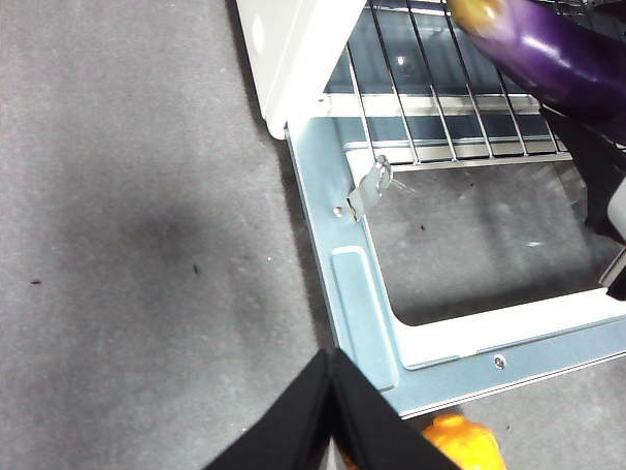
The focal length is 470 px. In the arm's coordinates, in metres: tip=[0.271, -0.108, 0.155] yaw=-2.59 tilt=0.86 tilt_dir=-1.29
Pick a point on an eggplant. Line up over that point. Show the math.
Eggplant: pixel (593, 77)
Spot straight below the gripper: (255, 419)
Error right in the image ≈ 0.122 m
Error up in the image ≈ 0.135 m
Image right, in the arm's axes = (cos(yaw), sin(yaw)) = (cos(-2.59), sin(-2.59)) = (-0.852, -0.524)
Image up, in the arm's axes = (-sin(yaw), cos(yaw)) = (0.524, -0.852)
Move = error right · image right + error up · image up = 0.122 · (-0.852, -0.524) + 0.135 · (0.524, -0.852) = (-0.033, -0.179) m
Goal = tip + move = (0.271, -0.108) + (-0.033, -0.179) = (0.238, -0.287) m
Length of the move = √((-0.033)² + (-0.179)²) = 0.182 m
Lined up before the move (within 0.02 m)? 0.182 ≥ 0.02, so no
